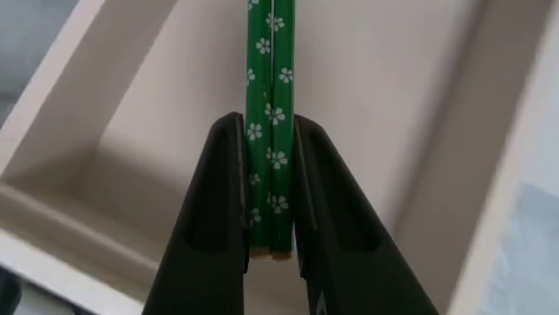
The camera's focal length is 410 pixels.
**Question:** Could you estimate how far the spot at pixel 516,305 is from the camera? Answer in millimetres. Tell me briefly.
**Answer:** The spot at pixel 516,305 lies at roughly 790 mm from the camera.

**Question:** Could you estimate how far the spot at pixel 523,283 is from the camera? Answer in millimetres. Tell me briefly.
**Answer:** The spot at pixel 523,283 lies at roughly 794 mm from the camera.

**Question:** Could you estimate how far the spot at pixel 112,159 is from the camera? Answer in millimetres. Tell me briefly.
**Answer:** The spot at pixel 112,159 lies at roughly 425 mm from the camera.

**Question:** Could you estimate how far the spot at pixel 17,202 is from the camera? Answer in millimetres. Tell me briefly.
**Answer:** The spot at pixel 17,202 lies at roughly 272 mm from the camera.

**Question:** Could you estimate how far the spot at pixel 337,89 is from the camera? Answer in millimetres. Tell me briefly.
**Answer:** The spot at pixel 337,89 lies at roughly 431 mm from the camera.

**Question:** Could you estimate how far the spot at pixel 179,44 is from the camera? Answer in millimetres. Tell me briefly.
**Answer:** The spot at pixel 179,44 lies at roughly 447 mm from the camera.

